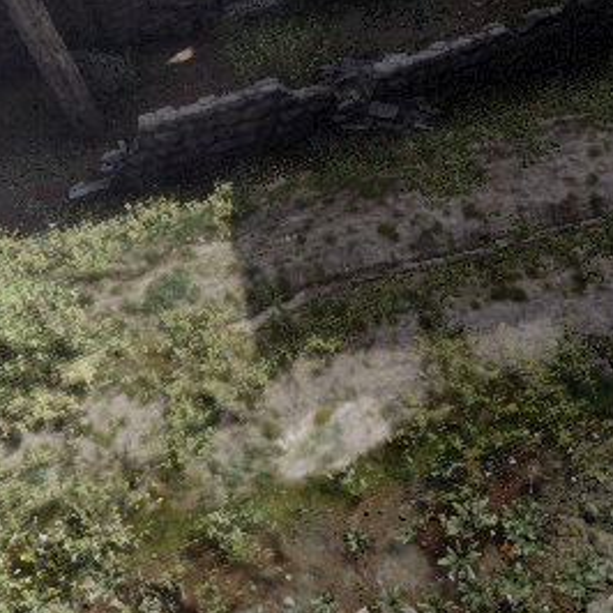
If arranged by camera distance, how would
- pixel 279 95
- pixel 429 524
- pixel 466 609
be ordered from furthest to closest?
pixel 279 95 → pixel 429 524 → pixel 466 609

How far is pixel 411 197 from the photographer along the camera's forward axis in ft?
28.7

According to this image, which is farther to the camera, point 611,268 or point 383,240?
point 383,240

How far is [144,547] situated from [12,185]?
6119 mm

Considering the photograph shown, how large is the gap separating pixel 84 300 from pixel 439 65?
206 inches

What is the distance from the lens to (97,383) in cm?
790

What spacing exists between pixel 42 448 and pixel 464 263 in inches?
185

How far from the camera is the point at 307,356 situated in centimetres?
750

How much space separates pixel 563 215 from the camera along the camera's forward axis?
805 centimetres

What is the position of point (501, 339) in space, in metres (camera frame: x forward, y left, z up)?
(7.07, -1.93, -0.35)

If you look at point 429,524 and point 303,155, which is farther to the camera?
point 303,155

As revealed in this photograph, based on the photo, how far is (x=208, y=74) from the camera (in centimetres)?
1165

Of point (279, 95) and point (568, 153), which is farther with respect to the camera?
point (279, 95)

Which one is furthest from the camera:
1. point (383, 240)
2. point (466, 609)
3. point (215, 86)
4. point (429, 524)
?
point (215, 86)

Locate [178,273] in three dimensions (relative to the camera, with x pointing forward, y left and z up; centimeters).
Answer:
(873, 141, 33)

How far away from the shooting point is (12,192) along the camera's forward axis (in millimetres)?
10535

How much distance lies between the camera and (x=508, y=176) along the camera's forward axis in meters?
8.60

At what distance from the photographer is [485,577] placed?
224 inches

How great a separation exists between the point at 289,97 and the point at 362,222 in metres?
2.07

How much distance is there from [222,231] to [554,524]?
514 centimetres

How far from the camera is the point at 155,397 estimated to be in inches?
299

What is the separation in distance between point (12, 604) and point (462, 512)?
158 inches

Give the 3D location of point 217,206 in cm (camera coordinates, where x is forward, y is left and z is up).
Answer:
(938, 103, 116)
